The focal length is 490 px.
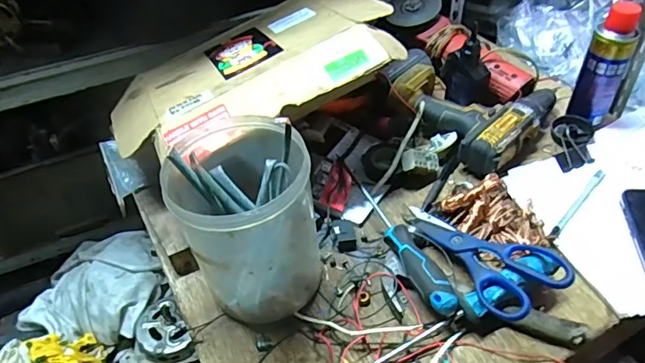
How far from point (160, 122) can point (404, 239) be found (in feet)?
0.98

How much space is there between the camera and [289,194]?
0.41 meters

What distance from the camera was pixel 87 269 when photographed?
0.85m

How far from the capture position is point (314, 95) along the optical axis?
0.53 m

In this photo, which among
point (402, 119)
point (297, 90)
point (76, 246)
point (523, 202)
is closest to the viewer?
point (297, 90)

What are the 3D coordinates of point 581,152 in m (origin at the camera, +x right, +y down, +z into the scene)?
(0.338, -0.038, 0.636)

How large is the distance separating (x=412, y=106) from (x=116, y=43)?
47.2 centimetres

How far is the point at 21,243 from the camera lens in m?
0.92

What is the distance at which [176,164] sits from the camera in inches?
18.20

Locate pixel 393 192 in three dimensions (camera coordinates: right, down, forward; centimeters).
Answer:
(9.4, 1.5, 64.4)

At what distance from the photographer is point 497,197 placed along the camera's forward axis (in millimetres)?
589

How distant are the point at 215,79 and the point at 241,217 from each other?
24.8cm

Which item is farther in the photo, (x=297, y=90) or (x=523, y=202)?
(x=523, y=202)

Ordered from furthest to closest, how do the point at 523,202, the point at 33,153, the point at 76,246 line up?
the point at 76,246
the point at 33,153
the point at 523,202

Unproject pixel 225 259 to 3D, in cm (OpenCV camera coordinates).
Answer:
(-8.6, 6.9, 43.6)

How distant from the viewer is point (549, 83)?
791 mm

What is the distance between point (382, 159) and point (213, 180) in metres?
0.26

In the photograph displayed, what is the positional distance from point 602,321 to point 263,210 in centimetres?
36.2

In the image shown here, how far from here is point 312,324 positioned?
0.52 m

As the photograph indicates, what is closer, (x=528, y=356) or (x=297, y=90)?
(x=528, y=356)

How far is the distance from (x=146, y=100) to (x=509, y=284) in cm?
47.3

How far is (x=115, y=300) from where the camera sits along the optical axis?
2.672ft

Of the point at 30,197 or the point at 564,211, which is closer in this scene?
the point at 564,211
